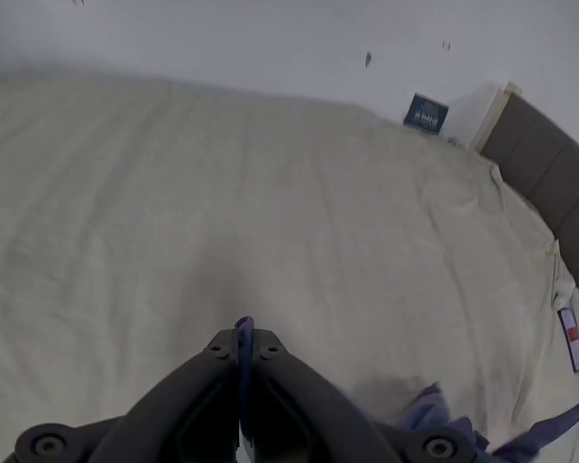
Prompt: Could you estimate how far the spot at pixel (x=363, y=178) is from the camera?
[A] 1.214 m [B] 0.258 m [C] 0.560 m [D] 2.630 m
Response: C

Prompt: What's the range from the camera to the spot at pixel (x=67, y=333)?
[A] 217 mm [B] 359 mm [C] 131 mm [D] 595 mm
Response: A

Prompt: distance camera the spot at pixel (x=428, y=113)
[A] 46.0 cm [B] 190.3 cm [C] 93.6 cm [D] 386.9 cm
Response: C

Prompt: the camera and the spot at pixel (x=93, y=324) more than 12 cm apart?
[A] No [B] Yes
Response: B

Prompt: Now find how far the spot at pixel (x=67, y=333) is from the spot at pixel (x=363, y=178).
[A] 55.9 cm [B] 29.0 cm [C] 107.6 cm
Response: A

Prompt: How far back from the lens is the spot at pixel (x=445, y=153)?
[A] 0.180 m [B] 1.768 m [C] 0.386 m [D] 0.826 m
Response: D

